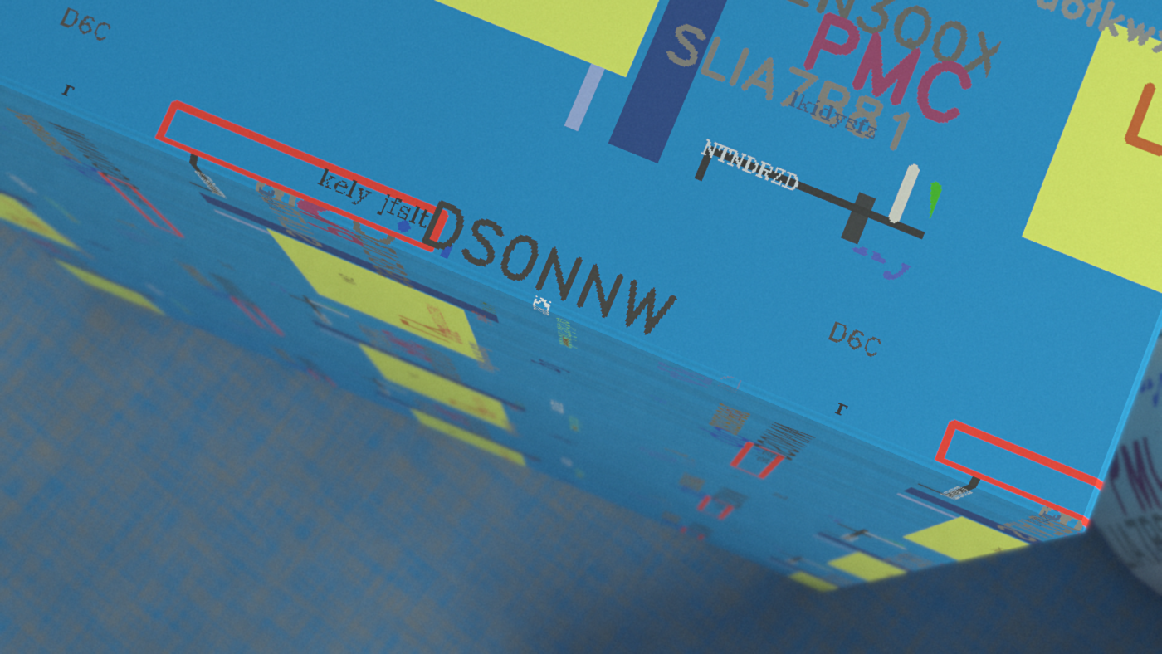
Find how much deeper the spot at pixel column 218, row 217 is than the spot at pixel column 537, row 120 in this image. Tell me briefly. About 3.1 cm further away.
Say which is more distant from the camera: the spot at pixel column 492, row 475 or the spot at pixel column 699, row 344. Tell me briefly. The spot at pixel column 492, row 475, I'd say.
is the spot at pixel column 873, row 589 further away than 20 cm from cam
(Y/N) Y.
